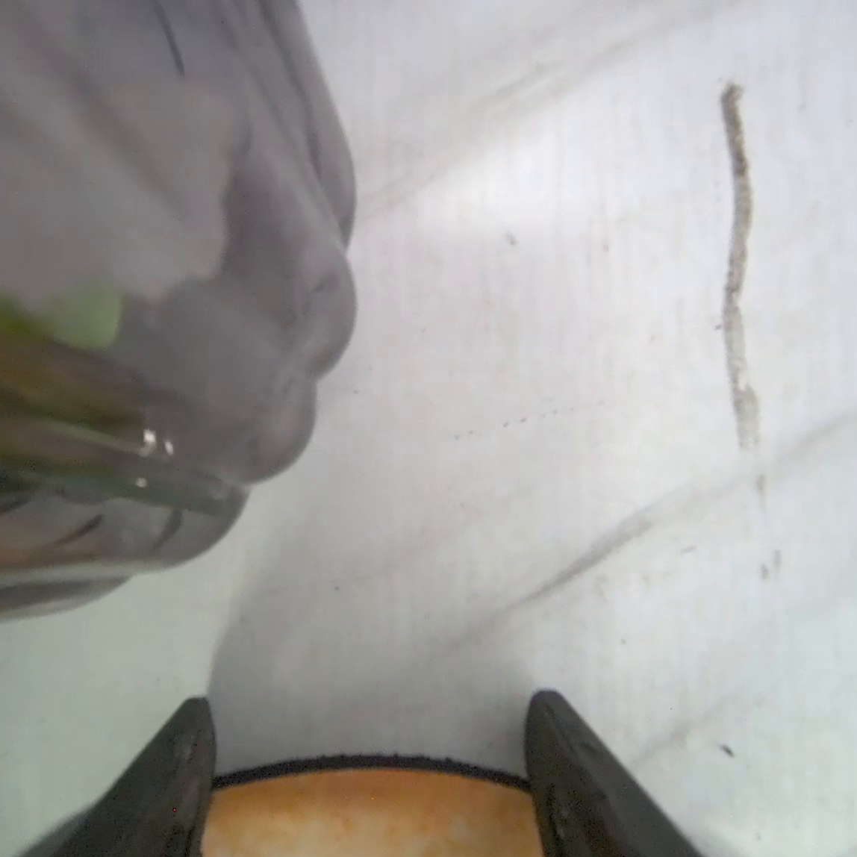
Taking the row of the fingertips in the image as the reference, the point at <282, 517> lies above it.
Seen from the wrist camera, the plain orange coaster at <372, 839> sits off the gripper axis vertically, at 0.7 inches down.
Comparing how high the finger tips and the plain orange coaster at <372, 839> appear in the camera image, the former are higher.
